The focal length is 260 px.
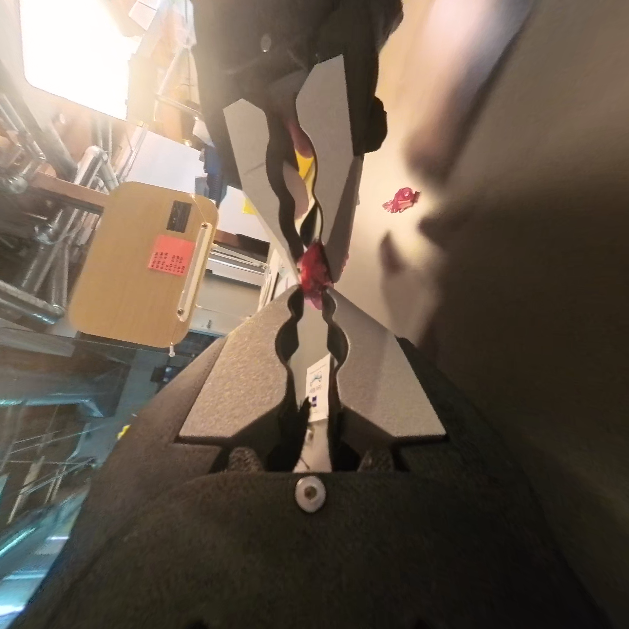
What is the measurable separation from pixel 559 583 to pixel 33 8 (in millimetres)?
1098

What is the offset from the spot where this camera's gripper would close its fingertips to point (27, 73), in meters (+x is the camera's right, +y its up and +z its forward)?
(-0.658, 0.538, 0.452)

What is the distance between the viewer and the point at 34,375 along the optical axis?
3.396 metres

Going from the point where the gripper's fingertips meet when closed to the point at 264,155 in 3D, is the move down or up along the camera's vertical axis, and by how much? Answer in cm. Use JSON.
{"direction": "up", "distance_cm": 6.9}

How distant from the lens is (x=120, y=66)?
78.3 cm

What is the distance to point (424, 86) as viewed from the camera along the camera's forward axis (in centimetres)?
18.2

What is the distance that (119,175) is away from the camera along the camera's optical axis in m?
4.202

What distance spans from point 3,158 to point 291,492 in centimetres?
382.3

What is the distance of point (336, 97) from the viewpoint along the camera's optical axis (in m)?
0.121

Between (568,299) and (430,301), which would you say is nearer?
(568,299)

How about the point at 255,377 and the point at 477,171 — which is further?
the point at 477,171

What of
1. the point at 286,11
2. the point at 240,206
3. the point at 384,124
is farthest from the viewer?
the point at 240,206

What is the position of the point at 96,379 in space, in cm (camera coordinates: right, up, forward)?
(-366.7, -109.4, 443.8)

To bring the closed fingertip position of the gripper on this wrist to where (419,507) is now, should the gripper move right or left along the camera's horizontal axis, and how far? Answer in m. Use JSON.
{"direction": "right", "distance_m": 0.019}

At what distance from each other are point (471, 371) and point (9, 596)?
6.655 metres

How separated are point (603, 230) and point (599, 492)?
0.068 meters

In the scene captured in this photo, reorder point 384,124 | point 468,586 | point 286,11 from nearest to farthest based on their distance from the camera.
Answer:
point 468,586, point 286,11, point 384,124

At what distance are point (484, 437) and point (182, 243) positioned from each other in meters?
0.630

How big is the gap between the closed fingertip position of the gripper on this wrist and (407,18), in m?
0.279

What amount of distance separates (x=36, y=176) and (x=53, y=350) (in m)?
1.889

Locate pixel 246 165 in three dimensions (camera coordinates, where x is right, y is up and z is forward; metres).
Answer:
(-0.037, 0.082, 0.145)

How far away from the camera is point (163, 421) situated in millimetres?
67

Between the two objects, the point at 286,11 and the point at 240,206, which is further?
the point at 240,206

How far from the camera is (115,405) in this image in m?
4.959

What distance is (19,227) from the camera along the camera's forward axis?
257.9 centimetres

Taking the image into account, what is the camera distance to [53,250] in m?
2.947

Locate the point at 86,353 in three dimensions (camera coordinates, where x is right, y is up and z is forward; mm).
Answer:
(-3417, -591, 3952)
